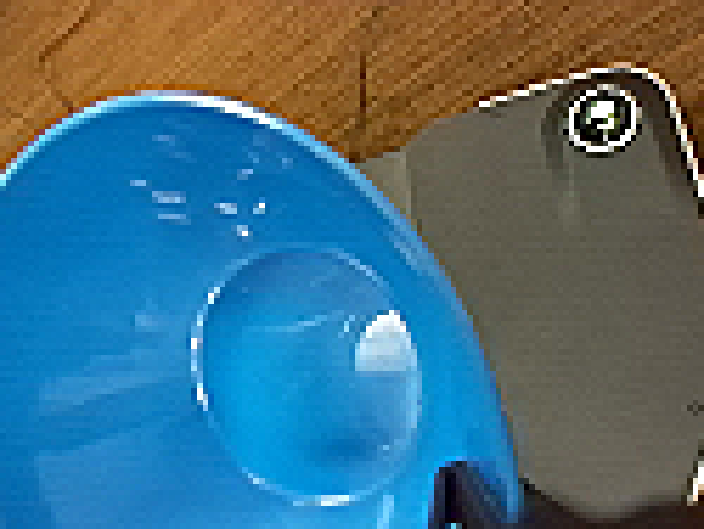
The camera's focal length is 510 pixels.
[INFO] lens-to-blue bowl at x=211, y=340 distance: 18.7cm
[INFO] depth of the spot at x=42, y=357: 17.0cm
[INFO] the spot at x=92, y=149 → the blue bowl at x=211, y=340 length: 7.5cm
